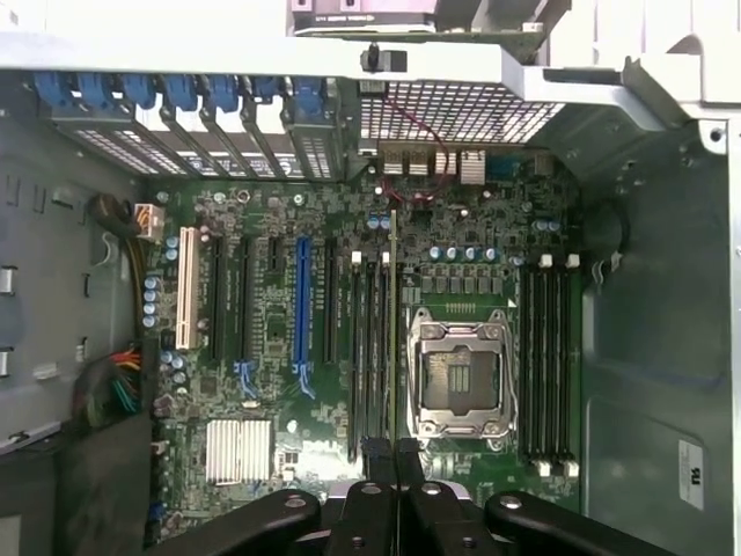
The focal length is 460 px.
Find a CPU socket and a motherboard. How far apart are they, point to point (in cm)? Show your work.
CPU socket: at (459, 385), depth ≈ 33.1 cm
Motherboard: at (325, 317), depth ≈ 32.7 cm
Offset across the image ≈ 10.8 cm
Depth offset = 33.1 − 32.7 = 0.4 cm
Total distance = √(offset across the image² + depth offset²) = √(10.8² + 0.4²) = 10.8 cm
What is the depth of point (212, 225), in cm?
33.5
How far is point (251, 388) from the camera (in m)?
0.328
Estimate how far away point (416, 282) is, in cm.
33.6
